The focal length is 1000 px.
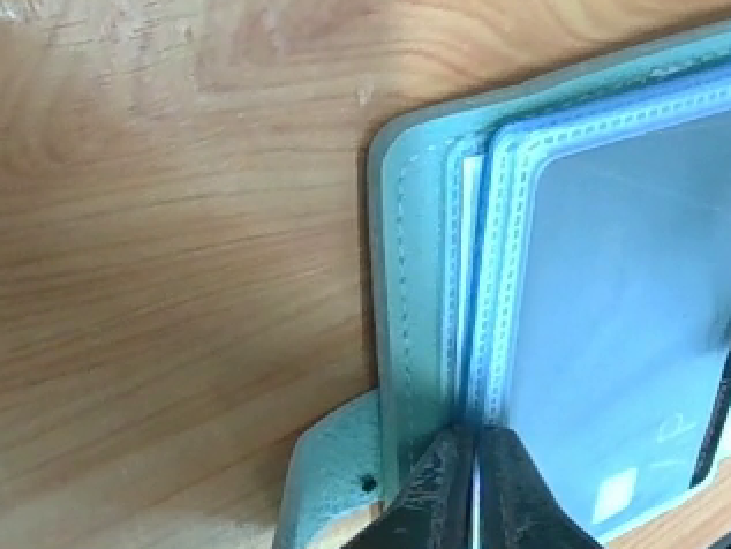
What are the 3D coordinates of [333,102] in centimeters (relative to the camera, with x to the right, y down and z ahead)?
(-0.3, -1.8, 10.9)

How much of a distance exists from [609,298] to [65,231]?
3.11 inches

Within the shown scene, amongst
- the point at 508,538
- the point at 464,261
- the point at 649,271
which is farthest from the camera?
the point at 649,271

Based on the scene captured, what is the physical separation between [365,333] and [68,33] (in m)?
0.06

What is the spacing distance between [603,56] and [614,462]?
7.5cm

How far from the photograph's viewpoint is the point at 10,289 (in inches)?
3.92

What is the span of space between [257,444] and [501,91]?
0.178ft

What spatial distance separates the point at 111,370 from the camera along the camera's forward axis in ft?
0.36

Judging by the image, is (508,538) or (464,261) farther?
(464,261)

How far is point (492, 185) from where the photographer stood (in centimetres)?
12.0

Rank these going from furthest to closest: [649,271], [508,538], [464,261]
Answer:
1. [649,271]
2. [464,261]
3. [508,538]

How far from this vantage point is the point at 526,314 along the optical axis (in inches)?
5.34

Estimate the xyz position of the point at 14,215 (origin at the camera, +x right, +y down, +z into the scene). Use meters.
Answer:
(-0.032, -0.005, 0.096)

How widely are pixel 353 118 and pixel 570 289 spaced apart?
0.04 m

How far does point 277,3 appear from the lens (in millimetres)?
100

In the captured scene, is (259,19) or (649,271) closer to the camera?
(259,19)

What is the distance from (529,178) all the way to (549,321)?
0.03 meters

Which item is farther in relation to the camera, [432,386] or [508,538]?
[432,386]

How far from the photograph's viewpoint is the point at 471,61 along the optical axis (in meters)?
0.12

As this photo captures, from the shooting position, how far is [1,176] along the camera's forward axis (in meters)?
0.09

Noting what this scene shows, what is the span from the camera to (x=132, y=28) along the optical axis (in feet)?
0.31

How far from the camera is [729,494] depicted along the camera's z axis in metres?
0.24

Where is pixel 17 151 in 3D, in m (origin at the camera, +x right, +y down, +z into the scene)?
(-0.030, -0.011, 0.093)
